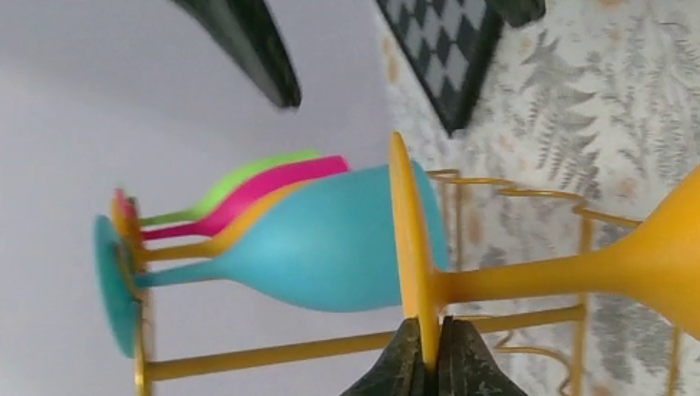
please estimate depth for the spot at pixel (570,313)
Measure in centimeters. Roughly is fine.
42 centimeters
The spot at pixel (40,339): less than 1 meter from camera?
yep
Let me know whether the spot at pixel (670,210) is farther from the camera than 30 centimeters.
nope
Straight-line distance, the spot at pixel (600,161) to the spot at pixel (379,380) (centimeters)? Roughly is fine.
41 centimeters
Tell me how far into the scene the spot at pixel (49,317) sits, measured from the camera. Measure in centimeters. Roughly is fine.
74 centimeters
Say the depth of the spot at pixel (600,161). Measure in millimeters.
457 millimeters
